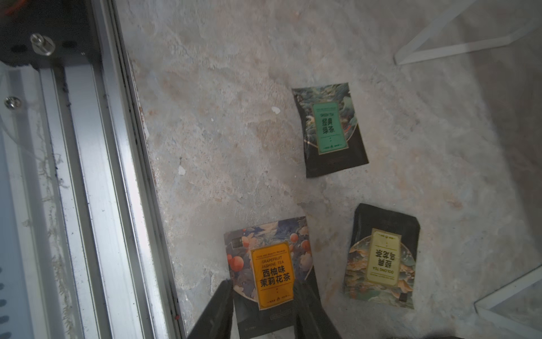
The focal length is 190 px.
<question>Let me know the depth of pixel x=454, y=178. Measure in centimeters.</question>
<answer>23.2</answer>
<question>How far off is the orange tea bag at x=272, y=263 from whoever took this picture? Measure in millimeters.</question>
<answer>176</answer>
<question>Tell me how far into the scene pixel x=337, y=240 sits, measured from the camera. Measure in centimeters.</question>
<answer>19.3</answer>
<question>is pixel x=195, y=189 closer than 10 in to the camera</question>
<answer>Yep.</answer>
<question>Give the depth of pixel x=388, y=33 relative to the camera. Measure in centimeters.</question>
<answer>24.6</answer>
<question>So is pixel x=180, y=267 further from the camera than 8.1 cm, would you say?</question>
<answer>Yep.</answer>
